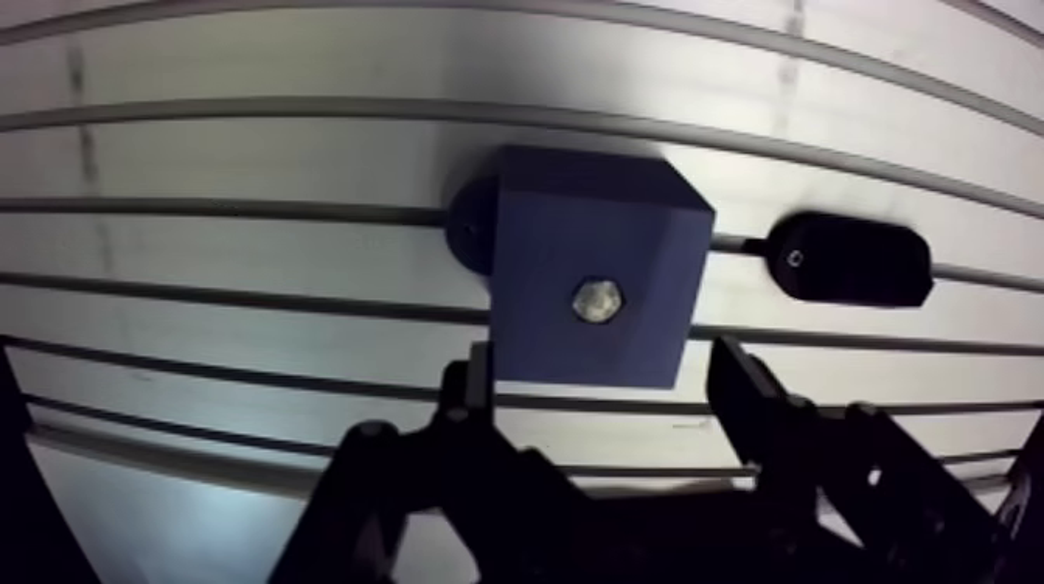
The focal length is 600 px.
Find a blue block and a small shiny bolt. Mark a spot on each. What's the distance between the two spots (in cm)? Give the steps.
Blue block: at (603, 216), depth: about 19.5 cm
Small shiny bolt: at (595, 298), depth: about 20.7 cm
Gap across the image: about 2.7 cm
Depth gap = 20.7 - 19.5 = 1.2 cm
Straight-line distance = sqrt(gap across the image^2 + depth gap^2) = sqrt(2.7^2 + 1.2^2) = 3.0 cm
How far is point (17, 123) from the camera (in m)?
0.247
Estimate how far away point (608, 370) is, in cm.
22.3
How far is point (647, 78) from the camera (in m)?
0.238
